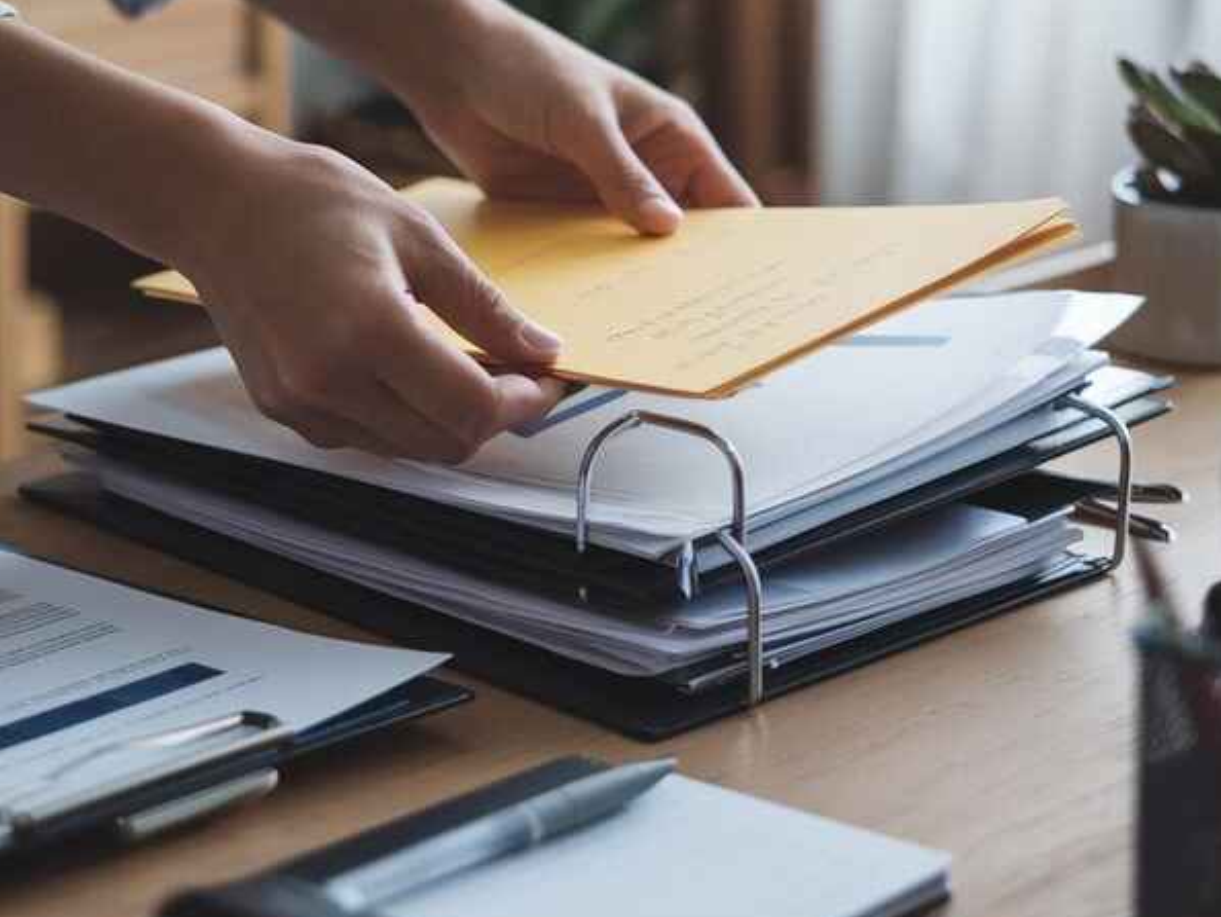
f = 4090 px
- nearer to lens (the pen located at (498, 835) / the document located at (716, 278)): the pen
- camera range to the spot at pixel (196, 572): 1225 mm
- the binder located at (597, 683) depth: 1137 mm
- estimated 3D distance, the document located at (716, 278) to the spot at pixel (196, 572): 179 mm
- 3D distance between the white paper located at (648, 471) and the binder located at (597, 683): 71 mm
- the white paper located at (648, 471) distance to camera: 1178 mm
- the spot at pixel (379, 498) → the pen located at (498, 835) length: 212 mm
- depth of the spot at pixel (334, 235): 1163 mm
